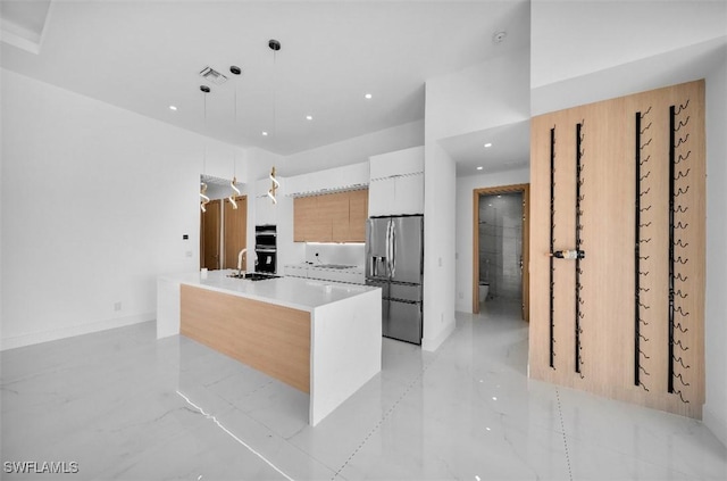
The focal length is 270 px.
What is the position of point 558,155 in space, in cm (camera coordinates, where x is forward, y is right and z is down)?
(246, 178, -78)

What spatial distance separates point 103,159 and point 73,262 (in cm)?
148

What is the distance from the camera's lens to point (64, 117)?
3.52 metres

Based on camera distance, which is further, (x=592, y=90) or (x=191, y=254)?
(x=191, y=254)

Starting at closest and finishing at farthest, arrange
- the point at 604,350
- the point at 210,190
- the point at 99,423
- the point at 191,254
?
1. the point at 99,423
2. the point at 604,350
3. the point at 191,254
4. the point at 210,190

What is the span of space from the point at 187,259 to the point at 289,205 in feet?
6.78

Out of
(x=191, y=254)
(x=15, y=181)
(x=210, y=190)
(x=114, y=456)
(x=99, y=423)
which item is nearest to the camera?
(x=114, y=456)

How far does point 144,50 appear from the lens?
2.72 meters

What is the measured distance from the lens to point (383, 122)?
171 inches

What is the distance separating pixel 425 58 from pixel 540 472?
3489mm

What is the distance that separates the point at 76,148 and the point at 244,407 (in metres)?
4.19

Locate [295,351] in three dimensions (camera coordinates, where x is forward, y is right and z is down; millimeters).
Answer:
(2332, -588, 968)

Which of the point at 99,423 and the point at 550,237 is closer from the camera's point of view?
the point at 99,423

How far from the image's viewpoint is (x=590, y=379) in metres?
2.34

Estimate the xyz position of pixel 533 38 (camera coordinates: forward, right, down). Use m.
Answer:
(2.10, 1.33, -1.58)

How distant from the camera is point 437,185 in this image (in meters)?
3.34

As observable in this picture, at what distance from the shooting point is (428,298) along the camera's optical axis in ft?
10.8

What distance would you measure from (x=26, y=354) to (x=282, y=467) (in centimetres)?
360

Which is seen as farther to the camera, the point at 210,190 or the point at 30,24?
the point at 210,190

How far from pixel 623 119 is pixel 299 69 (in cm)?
312

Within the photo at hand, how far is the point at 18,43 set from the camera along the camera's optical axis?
2.73m

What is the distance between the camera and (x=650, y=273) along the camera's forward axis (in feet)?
6.99

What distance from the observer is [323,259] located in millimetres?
5531
